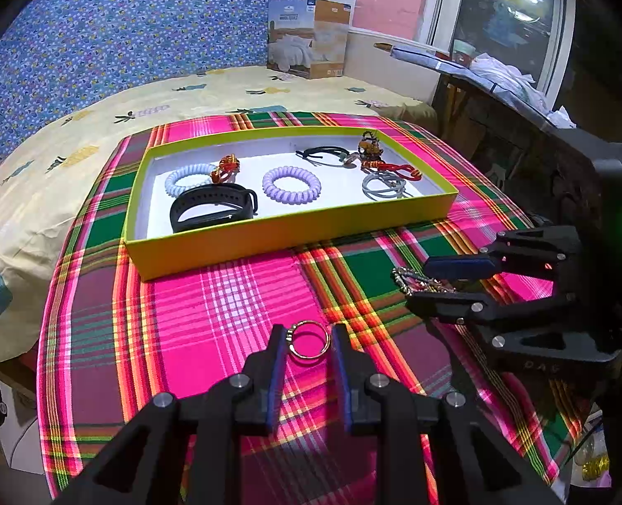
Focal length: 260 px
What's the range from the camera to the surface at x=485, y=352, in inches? around 3.9 in
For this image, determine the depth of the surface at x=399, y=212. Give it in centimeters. around 19.5 cm
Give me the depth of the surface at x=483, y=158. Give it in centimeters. around 108.2 cm
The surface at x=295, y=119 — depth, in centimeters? around 37.4 cm
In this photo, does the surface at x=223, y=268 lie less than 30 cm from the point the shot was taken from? yes
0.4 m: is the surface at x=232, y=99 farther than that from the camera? yes
